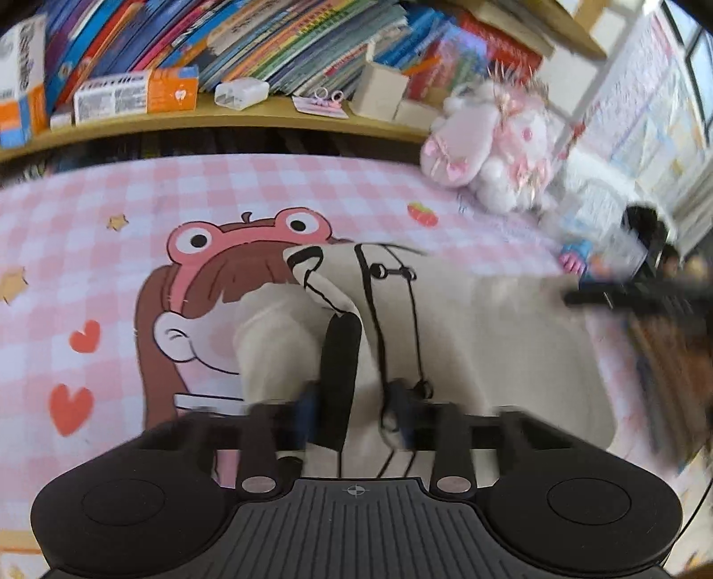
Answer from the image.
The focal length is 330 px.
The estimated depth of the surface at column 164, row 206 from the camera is 23.9 centimetres.
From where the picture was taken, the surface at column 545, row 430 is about 7.6 centimetres away.
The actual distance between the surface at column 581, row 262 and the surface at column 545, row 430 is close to 43.3 centimetres.
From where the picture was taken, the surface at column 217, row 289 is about 21.0 centimetres away.
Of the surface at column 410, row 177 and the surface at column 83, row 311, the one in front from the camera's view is the surface at column 83, row 311.
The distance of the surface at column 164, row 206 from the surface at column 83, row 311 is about 11.9 centimetres.
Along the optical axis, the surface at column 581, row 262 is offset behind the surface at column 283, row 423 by 31.0 centimetres.
